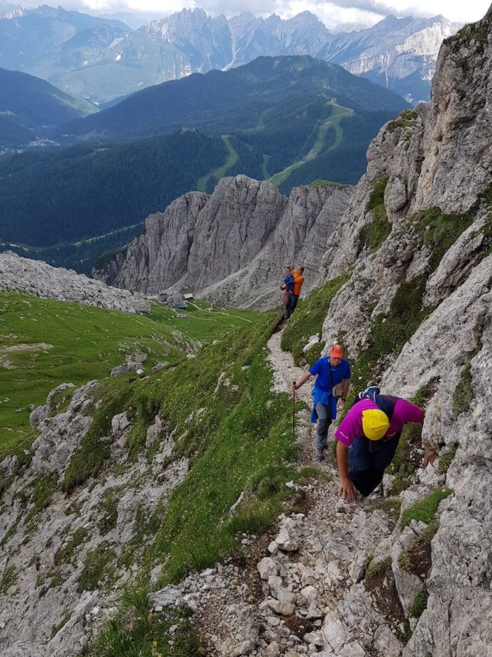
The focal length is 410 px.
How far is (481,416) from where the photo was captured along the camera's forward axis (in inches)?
368

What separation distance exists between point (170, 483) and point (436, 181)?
27.6 m

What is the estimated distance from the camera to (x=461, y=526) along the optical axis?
27.7 ft

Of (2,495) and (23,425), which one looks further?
(23,425)

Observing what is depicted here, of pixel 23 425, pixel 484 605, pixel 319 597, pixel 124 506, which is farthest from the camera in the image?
pixel 23 425

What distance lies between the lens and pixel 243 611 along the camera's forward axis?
1057cm

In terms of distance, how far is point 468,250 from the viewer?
21.2m

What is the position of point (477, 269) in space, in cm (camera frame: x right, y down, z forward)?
(1075, -274, 1926)

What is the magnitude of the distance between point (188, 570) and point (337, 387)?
8470mm

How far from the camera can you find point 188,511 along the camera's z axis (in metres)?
20.7

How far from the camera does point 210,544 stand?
1294 centimetres

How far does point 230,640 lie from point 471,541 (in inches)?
242

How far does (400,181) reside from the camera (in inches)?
1603

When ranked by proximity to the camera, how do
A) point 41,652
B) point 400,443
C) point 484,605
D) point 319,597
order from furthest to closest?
point 41,652
point 400,443
point 319,597
point 484,605

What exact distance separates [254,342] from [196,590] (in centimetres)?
2544

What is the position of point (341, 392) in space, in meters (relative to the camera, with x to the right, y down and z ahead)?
(3.83, 2.56, 16.52)

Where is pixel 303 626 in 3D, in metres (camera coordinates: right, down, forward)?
(1.42, 7.43, 10.16)

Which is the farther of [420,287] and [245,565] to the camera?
[420,287]

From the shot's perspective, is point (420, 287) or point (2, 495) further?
point (2, 495)

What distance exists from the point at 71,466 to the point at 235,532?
30299mm

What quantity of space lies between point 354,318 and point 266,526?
53.1 feet

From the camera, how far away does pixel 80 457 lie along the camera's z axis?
1512 inches

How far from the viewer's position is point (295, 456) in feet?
56.9
